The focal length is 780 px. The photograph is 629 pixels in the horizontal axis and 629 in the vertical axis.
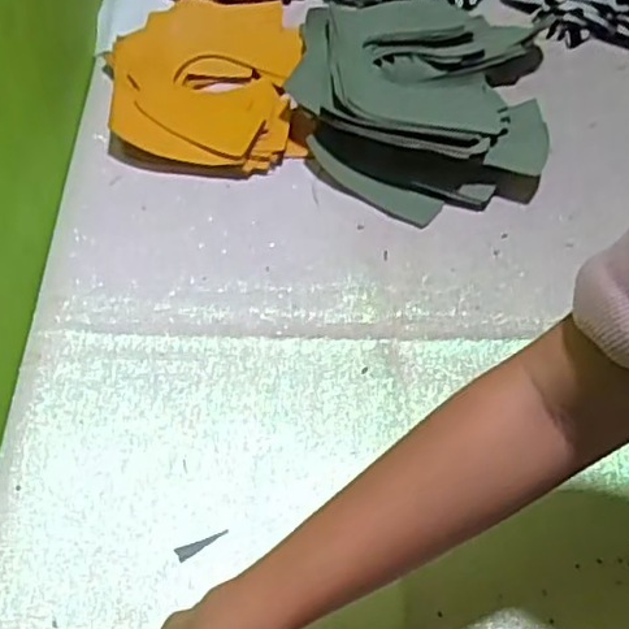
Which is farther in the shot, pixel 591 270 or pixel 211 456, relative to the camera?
pixel 211 456

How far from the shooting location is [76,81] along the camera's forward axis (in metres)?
0.685

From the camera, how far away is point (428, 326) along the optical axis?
1.900 feet

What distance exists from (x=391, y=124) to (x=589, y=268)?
0.935 feet

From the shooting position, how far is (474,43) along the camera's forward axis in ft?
2.235

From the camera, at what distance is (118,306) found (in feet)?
1.949

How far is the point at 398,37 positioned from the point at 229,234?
0.711 ft

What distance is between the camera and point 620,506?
0.502m

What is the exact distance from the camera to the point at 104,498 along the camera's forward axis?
513 mm

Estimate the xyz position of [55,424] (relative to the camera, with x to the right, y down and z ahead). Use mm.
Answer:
(-185, 79, 540)

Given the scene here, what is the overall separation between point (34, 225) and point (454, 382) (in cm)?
33.7

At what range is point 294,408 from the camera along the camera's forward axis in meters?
0.548

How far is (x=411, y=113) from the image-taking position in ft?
2.028

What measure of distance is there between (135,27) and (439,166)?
0.317 metres

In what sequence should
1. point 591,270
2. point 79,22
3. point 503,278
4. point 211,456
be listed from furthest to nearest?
point 79,22 → point 503,278 → point 211,456 → point 591,270

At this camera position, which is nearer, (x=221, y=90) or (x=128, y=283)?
(x=128, y=283)

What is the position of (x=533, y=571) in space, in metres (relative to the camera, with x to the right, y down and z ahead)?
(0.139, 0.164, 0.483)

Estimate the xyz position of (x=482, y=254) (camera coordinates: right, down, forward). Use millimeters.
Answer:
(128, -43, 610)

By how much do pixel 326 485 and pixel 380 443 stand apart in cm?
4.7

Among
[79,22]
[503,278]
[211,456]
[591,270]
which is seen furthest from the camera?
[79,22]

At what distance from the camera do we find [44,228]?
609 millimetres

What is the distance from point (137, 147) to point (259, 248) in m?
0.134
